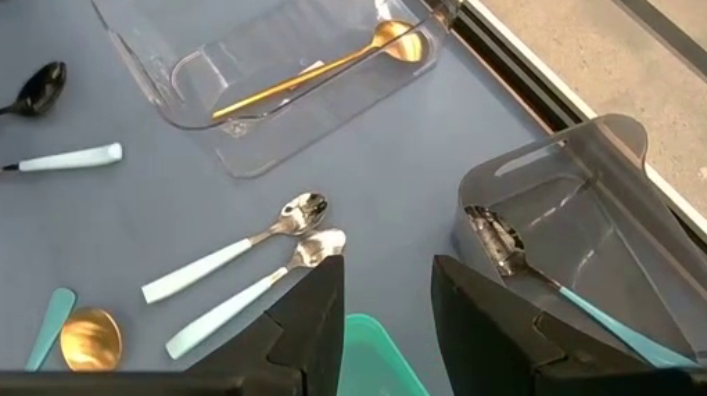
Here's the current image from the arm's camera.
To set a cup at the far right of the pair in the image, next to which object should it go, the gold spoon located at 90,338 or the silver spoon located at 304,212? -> the silver spoon
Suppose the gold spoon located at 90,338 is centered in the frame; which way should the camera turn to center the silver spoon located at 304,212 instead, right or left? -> right
